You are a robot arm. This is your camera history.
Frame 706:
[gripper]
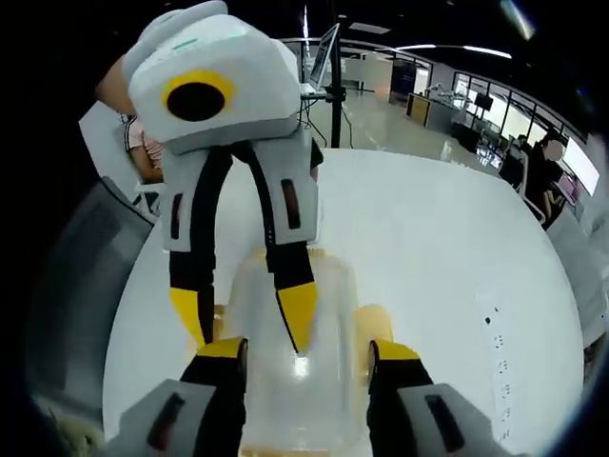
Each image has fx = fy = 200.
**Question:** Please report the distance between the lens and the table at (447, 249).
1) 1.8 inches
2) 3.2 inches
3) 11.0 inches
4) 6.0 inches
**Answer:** 3

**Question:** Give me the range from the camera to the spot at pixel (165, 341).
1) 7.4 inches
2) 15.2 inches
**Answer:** 1

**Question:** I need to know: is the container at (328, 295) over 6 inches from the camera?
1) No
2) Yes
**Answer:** 2

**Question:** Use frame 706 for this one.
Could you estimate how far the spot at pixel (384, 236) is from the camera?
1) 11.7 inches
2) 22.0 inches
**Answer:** 1

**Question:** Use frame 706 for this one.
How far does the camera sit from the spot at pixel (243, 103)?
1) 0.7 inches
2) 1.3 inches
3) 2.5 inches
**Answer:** 3

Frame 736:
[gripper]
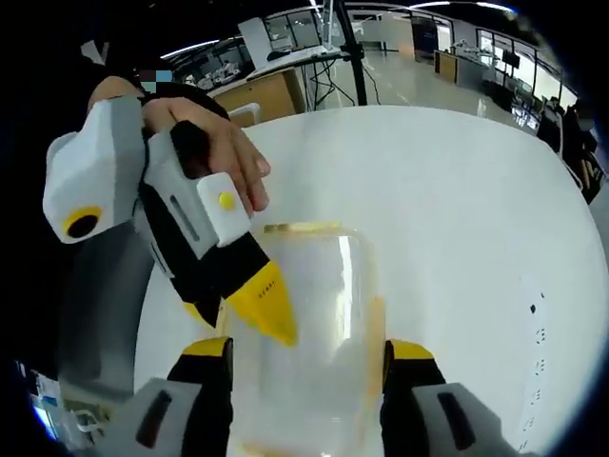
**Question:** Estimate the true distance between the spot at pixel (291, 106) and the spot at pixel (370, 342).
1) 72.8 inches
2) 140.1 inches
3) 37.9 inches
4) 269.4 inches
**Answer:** 1

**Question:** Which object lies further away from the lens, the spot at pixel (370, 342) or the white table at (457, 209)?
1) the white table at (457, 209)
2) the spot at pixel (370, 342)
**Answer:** 1

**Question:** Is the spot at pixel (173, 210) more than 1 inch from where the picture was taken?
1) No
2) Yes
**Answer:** 2

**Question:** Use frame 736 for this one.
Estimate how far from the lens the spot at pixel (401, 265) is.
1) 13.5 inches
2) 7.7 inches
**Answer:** 2

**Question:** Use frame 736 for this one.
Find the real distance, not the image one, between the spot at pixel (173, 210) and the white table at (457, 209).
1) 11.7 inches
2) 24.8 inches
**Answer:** 1

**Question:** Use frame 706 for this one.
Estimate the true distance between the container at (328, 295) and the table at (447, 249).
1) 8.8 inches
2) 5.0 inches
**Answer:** 1

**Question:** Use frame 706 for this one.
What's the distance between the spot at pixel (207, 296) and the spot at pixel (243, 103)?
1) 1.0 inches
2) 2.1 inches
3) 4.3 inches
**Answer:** 3

